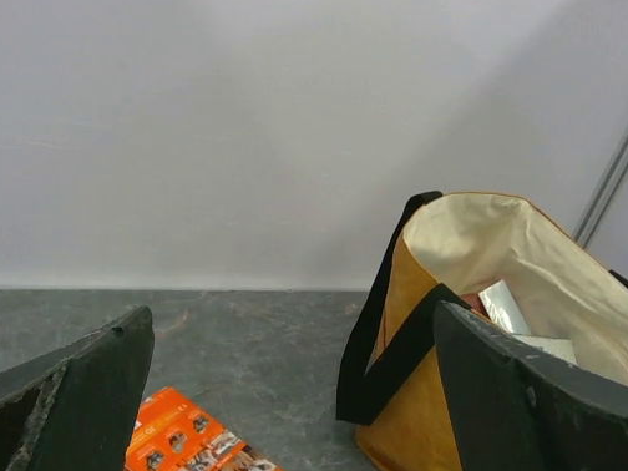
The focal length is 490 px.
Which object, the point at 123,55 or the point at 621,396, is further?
the point at 123,55

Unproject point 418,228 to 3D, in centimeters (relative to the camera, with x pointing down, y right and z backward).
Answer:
(-0.7, 10.6, -50.6)

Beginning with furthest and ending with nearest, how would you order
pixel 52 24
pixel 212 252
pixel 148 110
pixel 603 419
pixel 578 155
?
1. pixel 578 155
2. pixel 212 252
3. pixel 148 110
4. pixel 52 24
5. pixel 603 419

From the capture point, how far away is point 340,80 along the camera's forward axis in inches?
28.09

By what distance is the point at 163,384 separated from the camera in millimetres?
566

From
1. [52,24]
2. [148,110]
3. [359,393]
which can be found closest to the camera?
[359,393]

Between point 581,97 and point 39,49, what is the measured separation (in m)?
0.843

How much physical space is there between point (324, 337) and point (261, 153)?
0.940 feet

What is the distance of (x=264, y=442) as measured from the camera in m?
0.523

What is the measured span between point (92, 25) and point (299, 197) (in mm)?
365

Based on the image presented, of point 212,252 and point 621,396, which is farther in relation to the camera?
point 212,252

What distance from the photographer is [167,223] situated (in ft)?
2.376

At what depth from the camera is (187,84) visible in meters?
0.647

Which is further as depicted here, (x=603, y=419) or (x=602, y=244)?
(x=602, y=244)

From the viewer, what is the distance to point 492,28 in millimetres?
752

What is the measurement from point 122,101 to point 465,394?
0.621m

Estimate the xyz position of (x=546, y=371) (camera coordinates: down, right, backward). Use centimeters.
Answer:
(2.6, 4.4, -9.2)

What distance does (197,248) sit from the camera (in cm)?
75.8

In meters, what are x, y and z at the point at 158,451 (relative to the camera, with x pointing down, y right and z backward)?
(0.209, -0.150, -0.456)

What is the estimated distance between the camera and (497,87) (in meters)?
0.803

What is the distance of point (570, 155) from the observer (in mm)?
919

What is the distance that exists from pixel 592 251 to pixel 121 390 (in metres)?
1.077

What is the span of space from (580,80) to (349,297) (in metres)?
0.538
